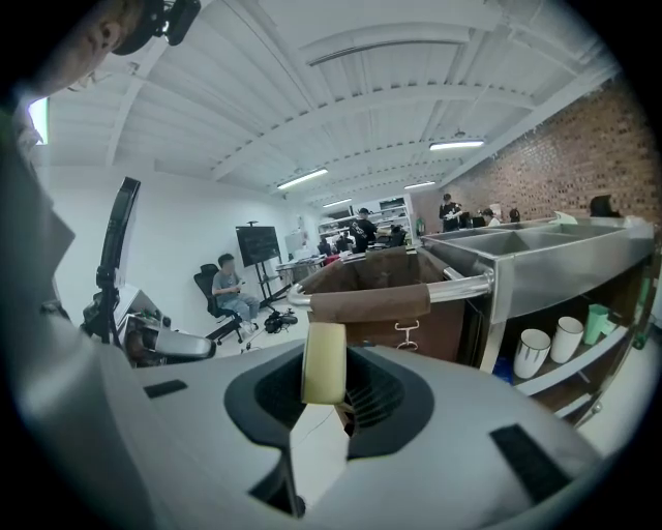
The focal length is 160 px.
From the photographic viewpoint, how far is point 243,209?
3159mm

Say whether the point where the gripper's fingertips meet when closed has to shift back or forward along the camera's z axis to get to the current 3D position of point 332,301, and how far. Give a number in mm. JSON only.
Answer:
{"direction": "forward", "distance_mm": 105}

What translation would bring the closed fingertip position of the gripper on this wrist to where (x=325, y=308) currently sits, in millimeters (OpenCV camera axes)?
(-2, 15, 107)

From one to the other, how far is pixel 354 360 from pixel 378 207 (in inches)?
192.25

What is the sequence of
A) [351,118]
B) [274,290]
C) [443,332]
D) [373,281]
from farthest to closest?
[274,290]
[351,118]
[373,281]
[443,332]

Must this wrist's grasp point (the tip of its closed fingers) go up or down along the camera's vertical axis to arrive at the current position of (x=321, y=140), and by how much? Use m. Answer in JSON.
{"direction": "up", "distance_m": 2.137}

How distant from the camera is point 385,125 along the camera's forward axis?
199.8cm

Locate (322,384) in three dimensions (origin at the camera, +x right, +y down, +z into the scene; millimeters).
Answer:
(-5, 69, 74)

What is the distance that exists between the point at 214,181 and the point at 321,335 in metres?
3.803

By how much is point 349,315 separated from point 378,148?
142.92 inches

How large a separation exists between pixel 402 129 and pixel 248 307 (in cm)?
397.1

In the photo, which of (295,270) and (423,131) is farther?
(295,270)

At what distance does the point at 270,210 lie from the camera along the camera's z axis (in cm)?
392.9

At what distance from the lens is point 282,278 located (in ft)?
13.098

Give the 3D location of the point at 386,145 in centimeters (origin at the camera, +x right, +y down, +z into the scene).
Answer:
(110.8, -234.8, 264.1)

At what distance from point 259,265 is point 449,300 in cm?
367.8

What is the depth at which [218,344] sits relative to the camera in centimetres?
198.1

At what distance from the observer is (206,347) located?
145 mm

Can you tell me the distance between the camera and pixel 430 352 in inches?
7.79

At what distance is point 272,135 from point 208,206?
1.766m

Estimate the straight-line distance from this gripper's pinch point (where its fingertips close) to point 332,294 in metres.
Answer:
0.113

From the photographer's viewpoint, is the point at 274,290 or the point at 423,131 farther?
the point at 274,290

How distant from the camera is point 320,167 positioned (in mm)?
3251

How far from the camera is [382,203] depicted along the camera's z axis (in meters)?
4.422

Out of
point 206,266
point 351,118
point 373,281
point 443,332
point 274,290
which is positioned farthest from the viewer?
point 274,290

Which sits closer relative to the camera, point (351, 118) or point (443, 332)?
point (443, 332)

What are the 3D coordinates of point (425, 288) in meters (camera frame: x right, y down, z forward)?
(0.112, 0.033, 0.168)
